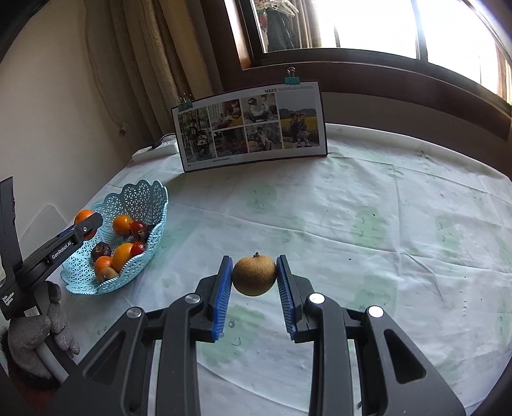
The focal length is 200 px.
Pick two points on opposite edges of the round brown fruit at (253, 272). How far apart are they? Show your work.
Actual size ≈ 2.5 cm
Endpoints: (247, 256), (262, 294)
Apparent size = √((262 - 247)² + (294 - 256)²) = 41 px
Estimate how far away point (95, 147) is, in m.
0.625
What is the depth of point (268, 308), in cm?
16.7
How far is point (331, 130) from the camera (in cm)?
38.0
